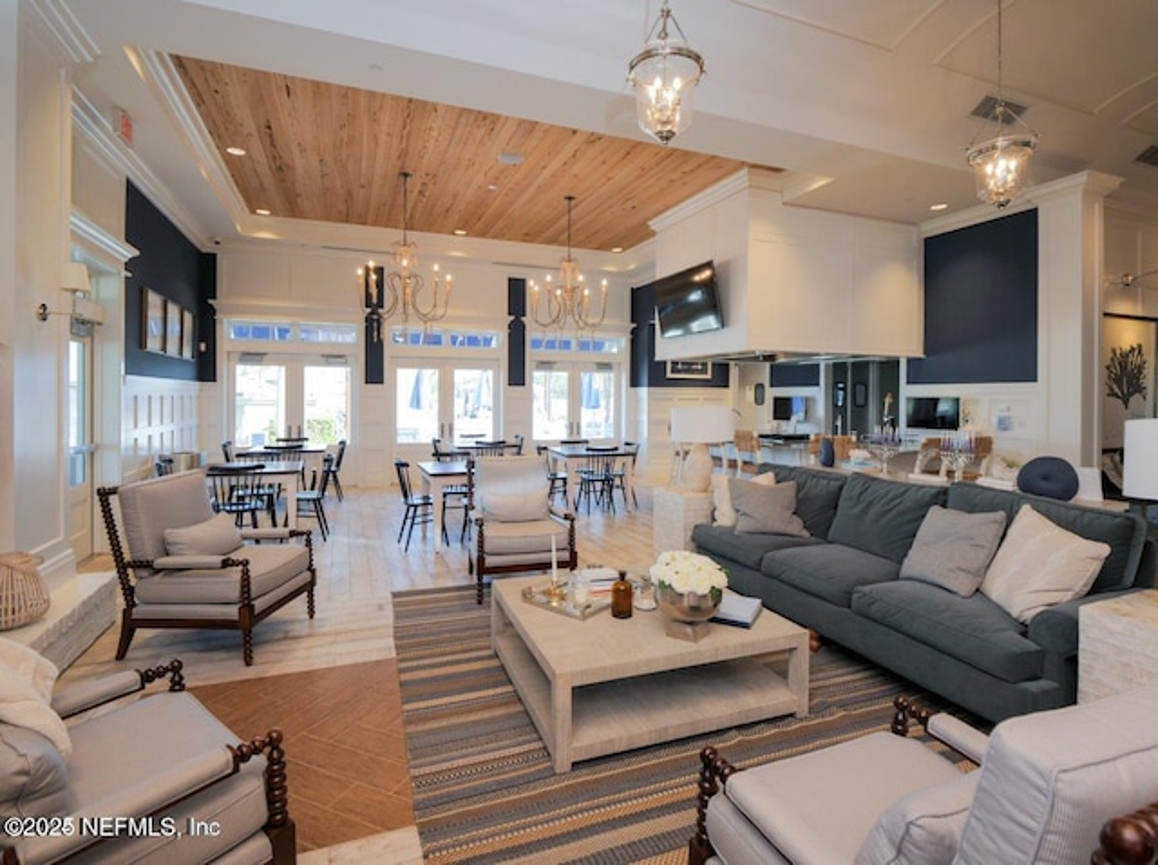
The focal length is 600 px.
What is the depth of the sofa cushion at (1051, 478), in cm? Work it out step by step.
Edges: (1015, 478), (1079, 478)
Physical size ≈ 34.0 cm
Size in pixels = 1079 - 1015 = 64 px
Depth = focal length · physical size / size in pixels = 600 · 34.0 / 64 = 318.8 cm
